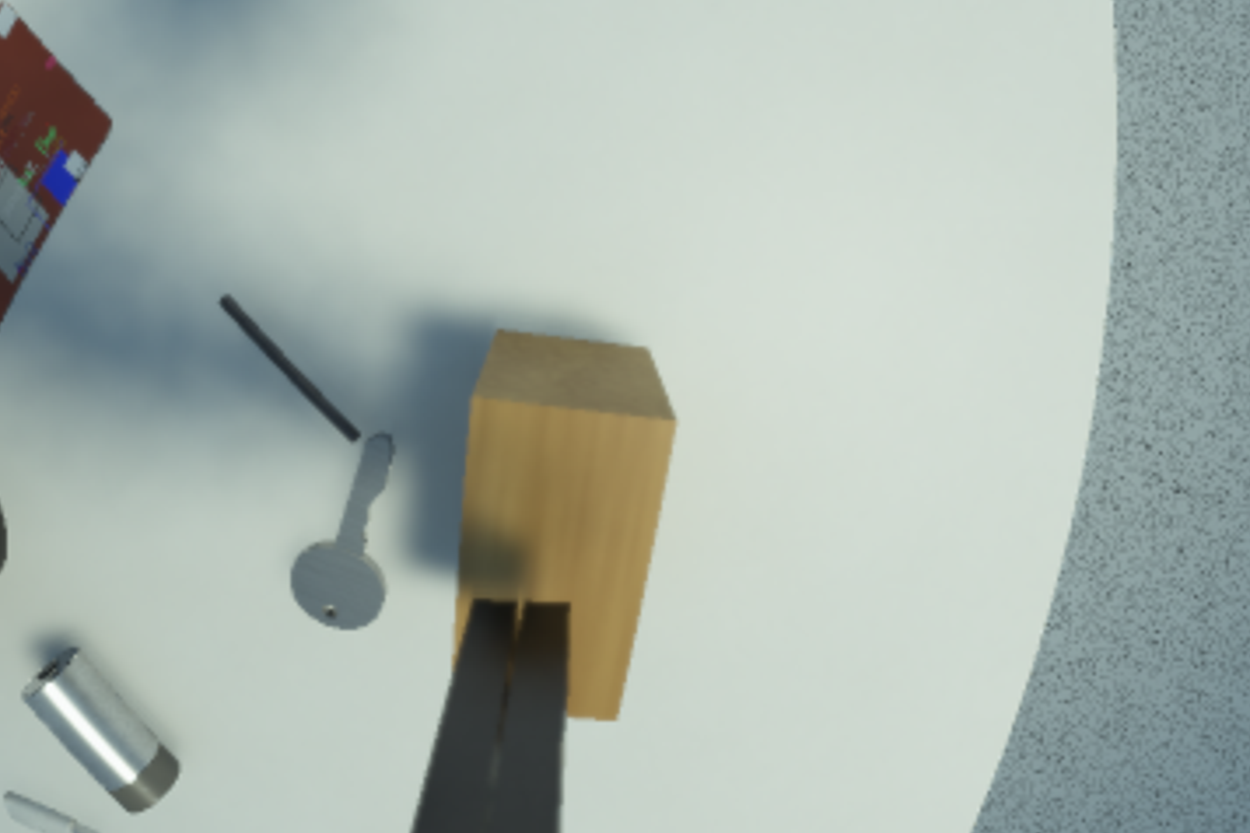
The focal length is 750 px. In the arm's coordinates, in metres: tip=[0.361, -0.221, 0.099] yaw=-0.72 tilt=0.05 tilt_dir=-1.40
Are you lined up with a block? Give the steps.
Block: pixel (565, 495)
Going straight down, the gripper lands at: (526, 578)
Error right in the image: about 0.007 m
Error up in the image: about 0.017 m
Image right, in the arm's axes = (cos(yaw), sin(yaw)) = (cos(-0.72), sin(-0.72)) = (0.752, -0.659)
Image up, in the arm's axes = (-sin(yaw), cos(yaw)) = (0.659, 0.752)
Move = error right * image right + error up * image up = 0.007 * (0.752, -0.659) + 0.017 * (0.659, 0.752) = (0.016, 0.008) m
Target = tip + move = (0.361, -0.221) + (0.016, 0.008) = (0.377, -0.213) m
Distance to move = sqrt(0.016^2 + 0.008^2) = 0.018 m
Lined up (within 0.02 m)? 0.018 < 0.02, so yes
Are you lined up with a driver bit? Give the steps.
Driver bit: pixel (288, 369)
Going straight down, the gripper lands at: (526, 578)
Error right in the image: about -0.055 m
Error up in the image: about 0.025 m
Image right, in the arm's axes = (cos(yaw), sin(yaw)) = (cos(-0.72), sin(-0.72)) = (0.752, -0.659)
Image up, in the arm's axes = (-sin(yaw), cos(yaw)) = (0.659, 0.752)
Move = error right * image right + error up * image up = -0.055 * (0.752, -0.659) + 0.025 * (0.659, 0.752) = (-0.025, 0.055) m
Target = tip + move = (0.361, -0.221) + (-0.025, 0.055) = (0.336, -0.166) m
Distance to move = sqrt((-0.025)^2 + 0.055^2) = 0.060 m
Lined up (within 0.02 m)? 0.060 >= 0.02, so no
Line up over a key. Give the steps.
Key: pixel (344, 558)
Going straight down, the gripper lands at: (526, 578)
Error right in the image: about -0.046 m
Error up in the image: about -0.023 m (measured in the arm's xy plane; from this camera angle, the point appears above the landing spot)
Image right, in the arm's axes = (cos(yaw), sin(yaw)) = (cos(-0.72), sin(-0.72)) = (0.752, -0.659)
Image up, in the arm's axes = (-sin(yaw), cos(yaw)) = (0.659, 0.752)
Move = error right * image right + error up * image up = -0.046 * (0.752, -0.659) + (-0.023) * (0.659, 0.752) = (-0.050, 0.013) m
Target = tip + move = (0.361, -0.221) + (-0.050, 0.013) = (0.311, -0.208) m
Distance to move = sqrt((-0.050)^2 + 0.013^2) = 0.052 m
Lined up already (within 0.02 m)? 0.052 >= 0.02, so no
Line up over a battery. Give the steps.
Battery: pixel (103, 733)
Going straight down, the gripper lands at: (526, 578)
Error right in the image: about -0.129 m
Error up in the image: about -0.085 m
Image right, in the arm's axes = (cos(yaw), sin(yaw)) = (cos(-0.72), sin(-0.72)) = (0.752, -0.659)
Image up, in the arm's axes = (-sin(yaw), cos(yaw)) = (0.659, 0.752)
Move = error right * image right + error up * image up = -0.129 * (0.752, -0.659) + (-0.085) * (0.659, 0.752) = (-0.153, 0.021) m
Target = tip + move = (0.361, -0.221) + (-0.153, 0.021) = (0.208, -0.200) m
Distance to move = sqrt((-0.153)^2 + 0.021^2) = 0.154 m
Lined up already (within 0.02 m)? 0.154 >= 0.02, so no
